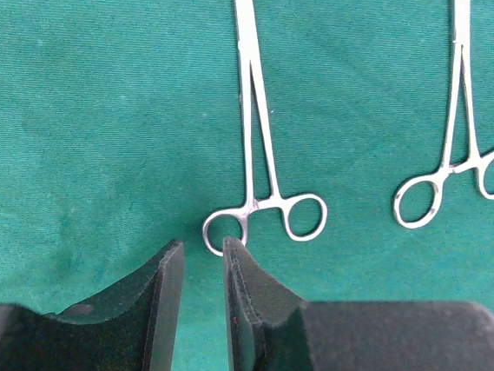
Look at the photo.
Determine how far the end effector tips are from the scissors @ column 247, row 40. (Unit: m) 0.084
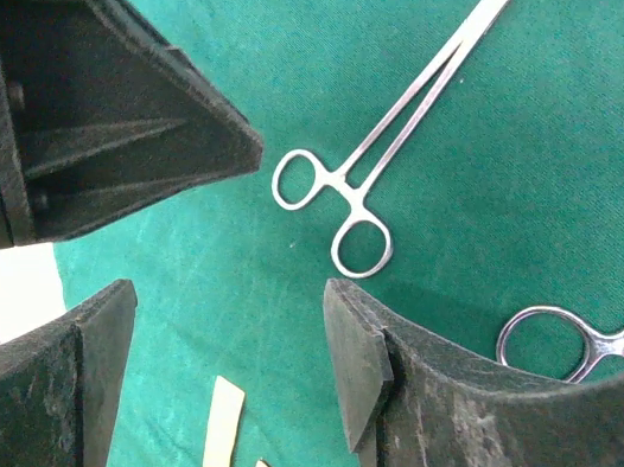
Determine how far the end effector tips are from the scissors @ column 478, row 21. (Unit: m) 0.113
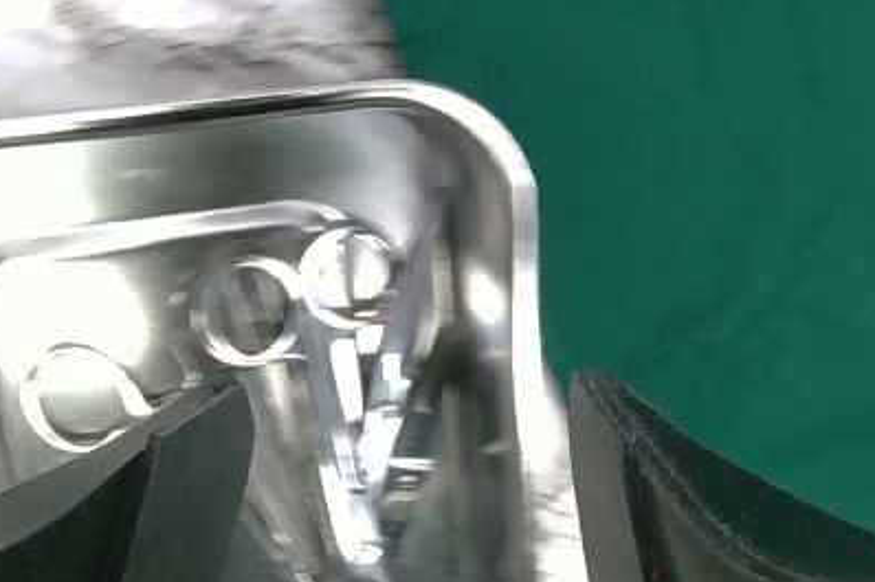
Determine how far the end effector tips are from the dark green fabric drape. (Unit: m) 0.170
